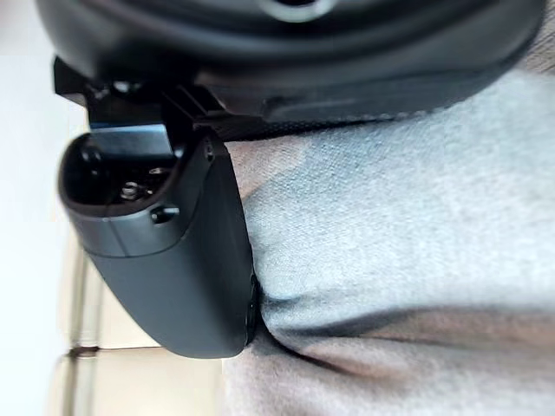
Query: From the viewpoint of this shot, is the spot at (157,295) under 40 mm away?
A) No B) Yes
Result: A
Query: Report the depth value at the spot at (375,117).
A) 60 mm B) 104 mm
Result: A
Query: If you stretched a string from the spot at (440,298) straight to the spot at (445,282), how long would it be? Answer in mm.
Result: 4 mm
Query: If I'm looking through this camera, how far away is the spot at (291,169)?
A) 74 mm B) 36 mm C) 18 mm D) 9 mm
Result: A
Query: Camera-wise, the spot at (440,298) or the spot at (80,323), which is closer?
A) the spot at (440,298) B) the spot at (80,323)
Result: A
